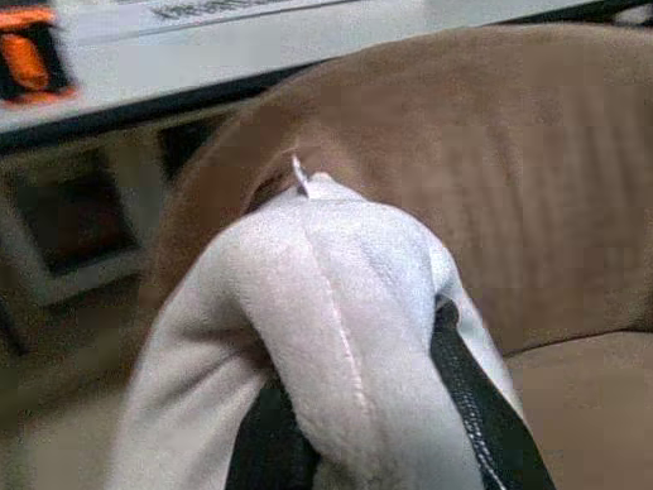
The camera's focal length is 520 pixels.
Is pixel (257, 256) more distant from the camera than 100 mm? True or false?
False
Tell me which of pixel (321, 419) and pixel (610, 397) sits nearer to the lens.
pixel (321, 419)
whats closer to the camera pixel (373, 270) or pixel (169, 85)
pixel (373, 270)
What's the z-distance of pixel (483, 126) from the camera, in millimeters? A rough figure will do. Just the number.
587
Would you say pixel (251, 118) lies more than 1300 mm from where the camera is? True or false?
False
